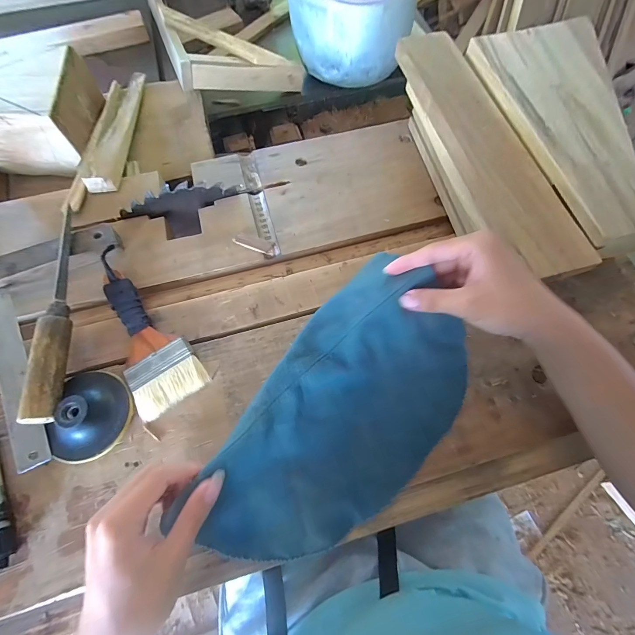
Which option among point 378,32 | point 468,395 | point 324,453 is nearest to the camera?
point 324,453

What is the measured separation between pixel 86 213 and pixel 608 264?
687mm

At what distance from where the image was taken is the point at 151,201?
0.426 meters

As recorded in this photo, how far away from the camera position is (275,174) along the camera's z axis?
478 mm

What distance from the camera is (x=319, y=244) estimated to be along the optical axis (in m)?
0.434

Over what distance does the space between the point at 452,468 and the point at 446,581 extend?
6.64 inches

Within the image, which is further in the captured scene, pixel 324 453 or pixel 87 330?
pixel 87 330

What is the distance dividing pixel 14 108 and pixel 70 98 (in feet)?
0.239

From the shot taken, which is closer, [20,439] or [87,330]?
[20,439]

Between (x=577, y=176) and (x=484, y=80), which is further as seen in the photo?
(x=484, y=80)

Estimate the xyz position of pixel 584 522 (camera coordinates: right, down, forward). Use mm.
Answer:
(884, 679, 1081)

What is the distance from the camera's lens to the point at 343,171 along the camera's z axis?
1.570 ft

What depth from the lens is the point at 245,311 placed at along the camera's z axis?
0.391m

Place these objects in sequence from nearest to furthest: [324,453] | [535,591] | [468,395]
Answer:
[324,453], [468,395], [535,591]

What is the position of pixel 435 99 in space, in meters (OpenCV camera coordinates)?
(0.142, -0.264, 0.395)

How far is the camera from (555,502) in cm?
110.3

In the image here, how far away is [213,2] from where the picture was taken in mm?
778

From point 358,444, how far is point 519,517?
3.736ft

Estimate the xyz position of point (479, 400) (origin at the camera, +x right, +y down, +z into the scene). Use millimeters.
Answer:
(174, 89, 351)

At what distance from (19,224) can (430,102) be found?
0.567m

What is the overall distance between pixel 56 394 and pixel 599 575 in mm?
1544

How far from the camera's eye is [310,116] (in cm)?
68.4

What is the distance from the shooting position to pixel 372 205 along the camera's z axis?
0.454 m
